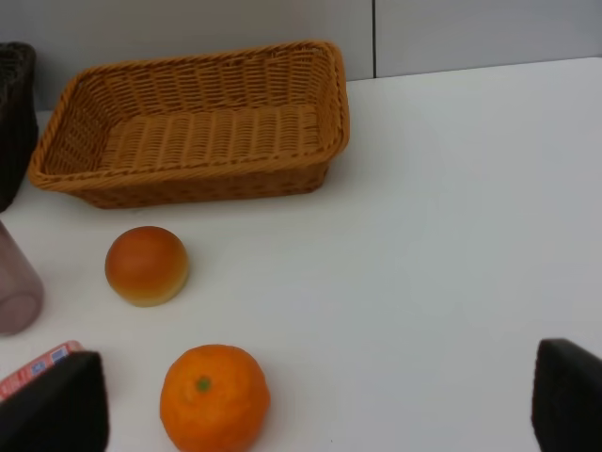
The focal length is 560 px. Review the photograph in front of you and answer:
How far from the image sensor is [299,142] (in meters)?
0.593

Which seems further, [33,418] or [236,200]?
[236,200]

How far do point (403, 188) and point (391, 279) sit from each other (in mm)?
109

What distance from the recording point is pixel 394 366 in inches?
16.28

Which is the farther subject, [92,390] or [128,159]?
[128,159]

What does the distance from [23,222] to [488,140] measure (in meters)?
0.472

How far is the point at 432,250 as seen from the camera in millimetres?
483

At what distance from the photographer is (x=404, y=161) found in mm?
567

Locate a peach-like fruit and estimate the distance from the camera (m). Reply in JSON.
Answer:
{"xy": [147, 265], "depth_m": 0.449}

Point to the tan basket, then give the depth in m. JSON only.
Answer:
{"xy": [192, 123], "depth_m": 0.637}

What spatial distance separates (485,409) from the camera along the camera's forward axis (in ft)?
1.260

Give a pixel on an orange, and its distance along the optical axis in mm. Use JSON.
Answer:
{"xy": [213, 397], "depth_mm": 357}

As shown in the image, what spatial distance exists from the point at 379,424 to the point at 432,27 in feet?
1.432

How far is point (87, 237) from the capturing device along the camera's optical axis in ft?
1.792

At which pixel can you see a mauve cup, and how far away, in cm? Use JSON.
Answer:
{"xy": [14, 286], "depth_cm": 45.3}

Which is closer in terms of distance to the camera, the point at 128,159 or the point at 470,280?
the point at 470,280

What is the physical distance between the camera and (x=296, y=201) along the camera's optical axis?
0.546m

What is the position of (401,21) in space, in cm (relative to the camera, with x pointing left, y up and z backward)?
(-11.0, 22.7, -62.0)

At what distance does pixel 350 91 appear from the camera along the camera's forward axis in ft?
2.173

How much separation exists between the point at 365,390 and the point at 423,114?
331 millimetres

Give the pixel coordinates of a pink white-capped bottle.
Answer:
[38, 367]

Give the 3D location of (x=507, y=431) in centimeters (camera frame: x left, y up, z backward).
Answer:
(-13.5, -13.1, -37.2)
